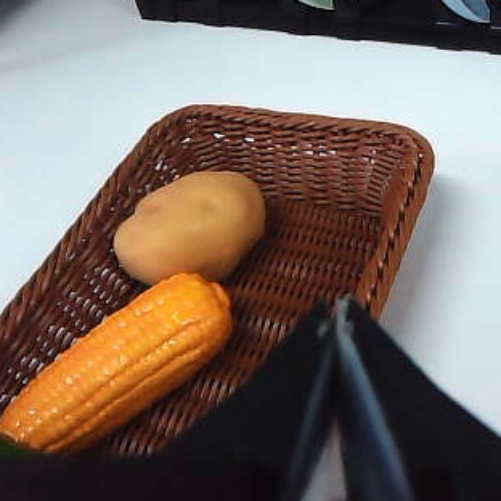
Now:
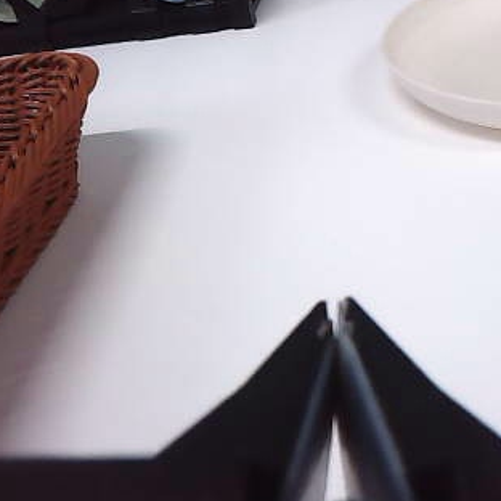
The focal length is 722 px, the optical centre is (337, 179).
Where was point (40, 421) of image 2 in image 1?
hidden
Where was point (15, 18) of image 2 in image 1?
[331, 6]
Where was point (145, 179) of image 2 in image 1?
[447, 239]
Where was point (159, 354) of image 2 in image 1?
hidden
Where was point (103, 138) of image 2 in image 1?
hidden
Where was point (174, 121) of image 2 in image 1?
[471, 171]
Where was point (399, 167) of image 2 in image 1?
out of view
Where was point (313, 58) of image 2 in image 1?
out of view
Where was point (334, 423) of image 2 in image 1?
on the gripper
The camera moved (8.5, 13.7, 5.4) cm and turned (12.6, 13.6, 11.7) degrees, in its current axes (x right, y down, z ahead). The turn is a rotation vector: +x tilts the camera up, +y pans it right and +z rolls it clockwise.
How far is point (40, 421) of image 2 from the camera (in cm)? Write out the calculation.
Match in image 1: hidden, so can't triangulate
Depth by eye ≈ 26.6 cm
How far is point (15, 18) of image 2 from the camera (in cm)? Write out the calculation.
Match in image 1: (331, 6)
Lens distortion: small
Corrected for the turn = (331, 6) rotated by (-12.6, -13.6, -11.7) degrees = (140, 187)
Parallax in y = 187 − 18 = 169 px
Pixels from centre = 187 − 179 = 8 px
Depth = (focal length × move down − pixels from centre × move ahead) ÷ parallax = (722 × 13.7 − 8 × 5.4) ÷ 169 = (9891.4 − 43.2) ÷ 169 = 9848.2 ÷ 169 = 58.3 cm
